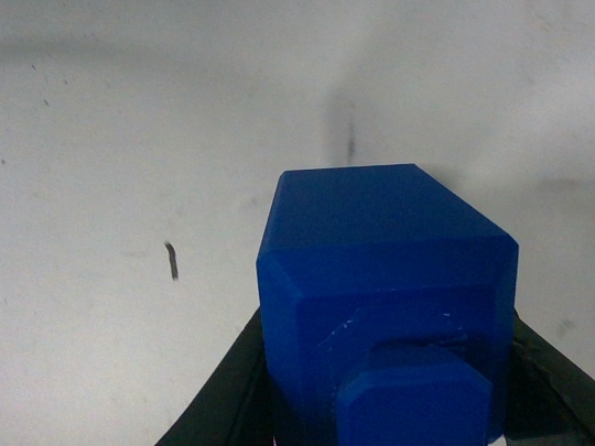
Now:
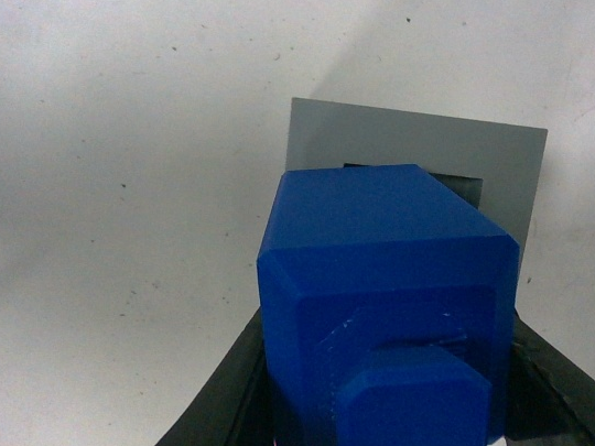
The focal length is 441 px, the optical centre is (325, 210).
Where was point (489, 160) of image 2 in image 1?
out of view
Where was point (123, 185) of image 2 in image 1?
out of view
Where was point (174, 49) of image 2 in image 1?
out of view
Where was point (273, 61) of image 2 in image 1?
out of view
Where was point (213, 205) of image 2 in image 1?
out of view
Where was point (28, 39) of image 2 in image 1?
out of view
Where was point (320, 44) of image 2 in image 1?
out of view
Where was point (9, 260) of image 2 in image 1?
out of view
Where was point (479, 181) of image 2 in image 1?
out of view
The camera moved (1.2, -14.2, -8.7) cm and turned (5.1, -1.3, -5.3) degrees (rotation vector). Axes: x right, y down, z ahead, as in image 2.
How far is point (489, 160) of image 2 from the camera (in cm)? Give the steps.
In image 1: out of view, so can't triangulate
Depth by eye ~ 15.8 cm
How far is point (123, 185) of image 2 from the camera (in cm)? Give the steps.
In image 1: out of view, so can't triangulate
Depth by eye ~ 22.8 cm
